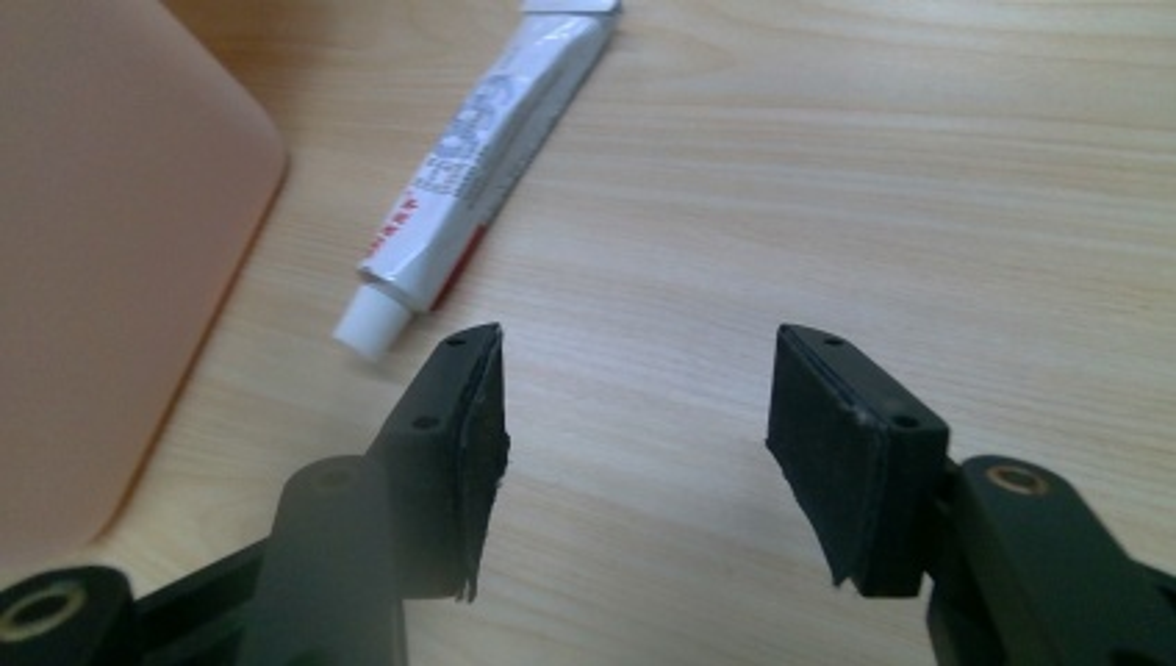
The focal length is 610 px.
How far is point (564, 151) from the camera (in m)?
0.180
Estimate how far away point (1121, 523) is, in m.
0.121
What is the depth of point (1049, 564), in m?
0.054
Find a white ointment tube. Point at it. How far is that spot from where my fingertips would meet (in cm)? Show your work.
Where the fingertips would meet: at (634, 367), depth ≈ 11.2 cm
White ointment tube: at (478, 154), depth ≈ 16.9 cm
Forward = object depth - fingertip depth = 16.9 - 11.2 = 5.7 cm
Right of the fingertips ≈ -3.9 cm
Down from the fingertips ≈ -5.7 cm
Straight-line distance = √(forward² + right² + down²) = √(5.7² + (-3.9)² + (-5.7)²) = 9.0 cm
